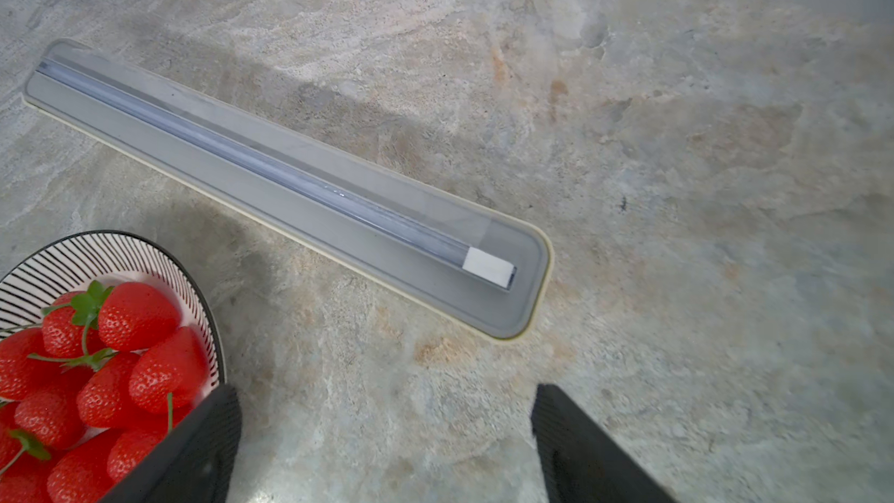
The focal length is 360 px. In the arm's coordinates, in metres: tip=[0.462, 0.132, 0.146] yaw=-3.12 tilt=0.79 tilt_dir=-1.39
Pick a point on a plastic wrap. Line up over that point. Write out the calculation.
Plastic wrap: pixel (278, 173)
Going straight down, the gripper lands at: (428, 359)
Offset right in the picture ≈ -0.076 m
Offset up in the picture ≈ 0.091 m
Picture right, in the arm's axes = (cos(yaw), sin(yaw)) = (cos(-3.12), sin(-3.12)) = (-1.000, -0.022)
Picture up, in the arm's axes = (-sin(yaw), cos(yaw)) = (0.022, -1.000)
Move = offset right * picture right + offset up * picture up = -0.076 * (-1.000, -0.022) + 0.091 * (0.022, -1.000) = (0.078, -0.089) m
New position = tip + move = (0.462, 0.132) + (0.078, -0.089) = (0.540, 0.043) m
Length of the move = sqrt(0.078^2 + (-0.089)^2) = 0.118 m
Lined up to begin with (within 0.02 m)? 0.118 >= 0.02, so no
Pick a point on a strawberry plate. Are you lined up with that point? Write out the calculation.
Strawberry plate: pixel (67, 261)
Going straight down, the gripper lands at: (428, 359)
Offset right in the picture ≈ -0.242 m
Offset up in the picture ≈ 0.053 m
Picture right, in the arm's axes = (cos(yaw), sin(yaw)) = (cos(-3.12), sin(-3.12)) = (-1.000, -0.022)
Picture up, in the arm's axes = (-sin(yaw), cos(yaw)) = (0.022, -1.000)
Move = offset right * picture right + offset up * picture up = -0.242 * (-1.000, -0.022) + 0.053 * (0.022, -1.000) = (0.243, -0.048) m
New position = tip + move = (0.462, 0.132) + (0.243, -0.048) = (0.705, 0.084) m
Length of the move = sqrt(0.243^2 + (-0.048)^2) = 0.248 m
Lined up (within 0.02 m)? 0.248 >= 0.02, so no
